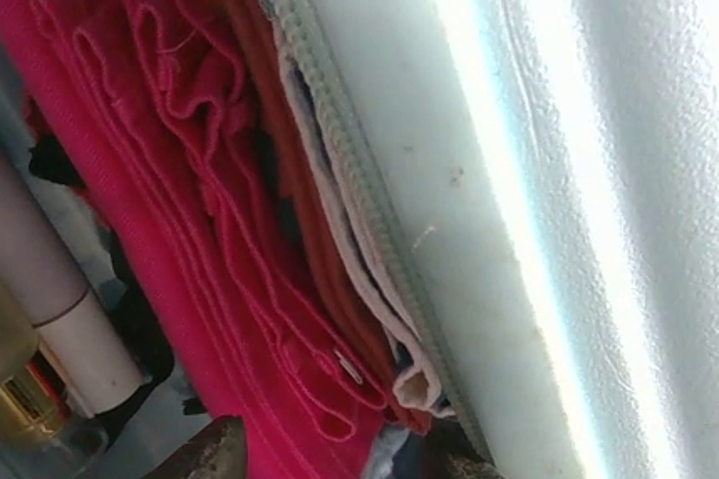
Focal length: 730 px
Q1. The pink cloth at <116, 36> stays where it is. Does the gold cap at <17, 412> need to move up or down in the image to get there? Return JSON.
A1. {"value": "up"}

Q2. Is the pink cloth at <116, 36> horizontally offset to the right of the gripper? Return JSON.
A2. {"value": false}

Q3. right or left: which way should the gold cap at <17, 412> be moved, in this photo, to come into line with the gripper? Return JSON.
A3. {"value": "right"}

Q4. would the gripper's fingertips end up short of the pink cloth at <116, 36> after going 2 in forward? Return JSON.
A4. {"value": true}

